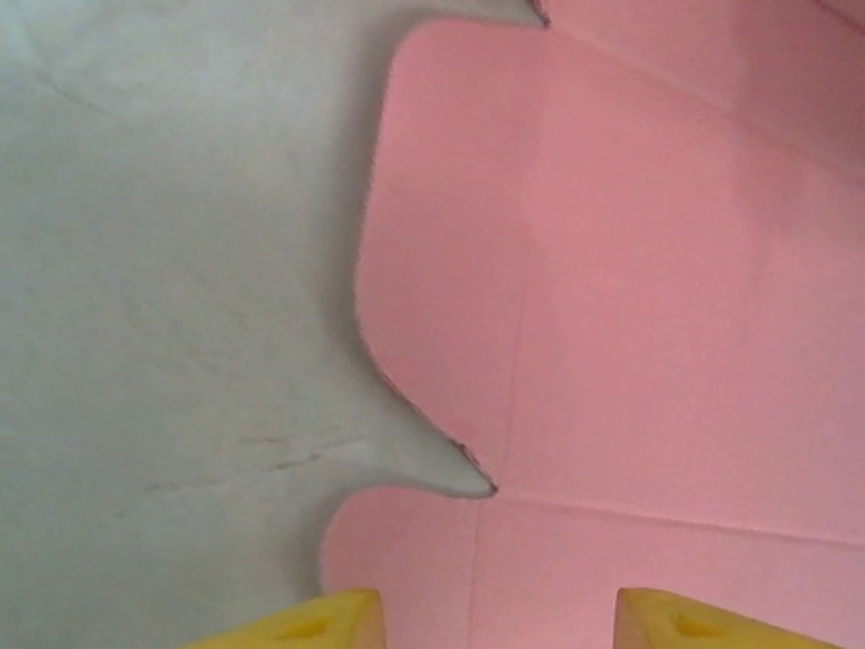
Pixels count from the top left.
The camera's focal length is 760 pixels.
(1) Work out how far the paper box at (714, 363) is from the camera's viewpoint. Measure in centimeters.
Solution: 17.6 centimeters.
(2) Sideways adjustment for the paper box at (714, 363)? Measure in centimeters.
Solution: 5.1 centimeters right.
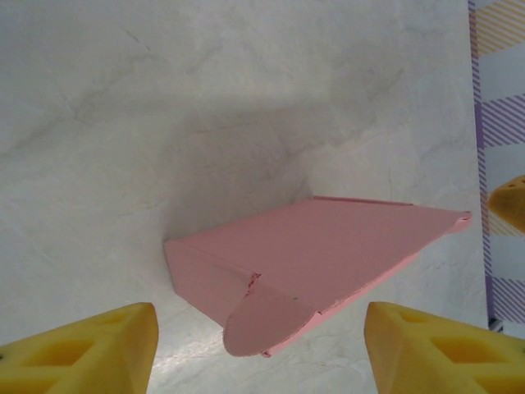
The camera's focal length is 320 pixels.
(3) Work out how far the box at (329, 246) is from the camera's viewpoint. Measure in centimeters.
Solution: 18.0 centimeters.
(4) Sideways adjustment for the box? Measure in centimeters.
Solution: 3.9 centimeters right.
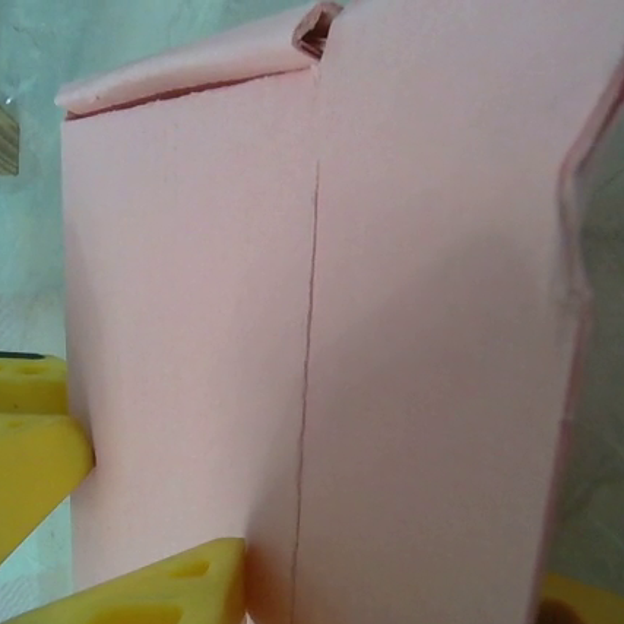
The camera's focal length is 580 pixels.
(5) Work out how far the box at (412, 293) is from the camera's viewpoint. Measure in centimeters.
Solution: 5.8 centimeters.
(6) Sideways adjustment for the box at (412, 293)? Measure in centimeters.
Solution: 0.8 centimeters right.
